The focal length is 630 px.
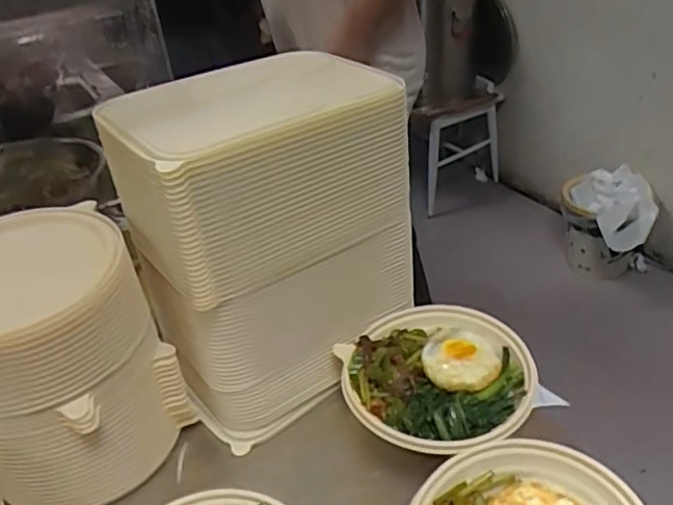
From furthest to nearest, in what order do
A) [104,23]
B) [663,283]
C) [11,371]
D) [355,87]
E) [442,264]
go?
[442,264] > [663,283] > [104,23] > [355,87] > [11,371]

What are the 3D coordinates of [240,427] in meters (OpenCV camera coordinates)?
(-0.094, 0.171, 0.618)

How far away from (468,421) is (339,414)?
14.2 centimetres

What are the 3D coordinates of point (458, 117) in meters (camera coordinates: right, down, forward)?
(0.393, -0.433, 1.999)

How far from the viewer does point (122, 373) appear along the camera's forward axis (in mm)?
515

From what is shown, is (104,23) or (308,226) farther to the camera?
(104,23)

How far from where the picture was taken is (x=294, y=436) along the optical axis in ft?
2.039

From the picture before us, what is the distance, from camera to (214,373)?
1.918 ft

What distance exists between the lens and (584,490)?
1.561ft

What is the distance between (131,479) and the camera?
1.928 feet

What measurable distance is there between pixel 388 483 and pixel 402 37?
105.0 cm

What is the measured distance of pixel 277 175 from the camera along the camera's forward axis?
0.514m

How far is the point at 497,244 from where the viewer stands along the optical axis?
223.3 centimetres

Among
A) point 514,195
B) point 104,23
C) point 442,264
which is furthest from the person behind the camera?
point 442,264

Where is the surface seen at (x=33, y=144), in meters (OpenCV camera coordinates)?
(-0.457, -0.162, 0.969)

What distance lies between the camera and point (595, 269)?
1827mm

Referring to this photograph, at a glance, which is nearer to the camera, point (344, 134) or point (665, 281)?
point (344, 134)

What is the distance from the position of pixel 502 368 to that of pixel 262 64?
395 mm

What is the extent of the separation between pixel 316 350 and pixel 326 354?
0.52 inches

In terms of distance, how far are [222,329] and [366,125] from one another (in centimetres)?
22.0

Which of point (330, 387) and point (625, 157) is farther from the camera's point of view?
point (625, 157)

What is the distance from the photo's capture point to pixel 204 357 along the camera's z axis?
577 millimetres

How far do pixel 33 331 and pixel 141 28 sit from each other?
575mm
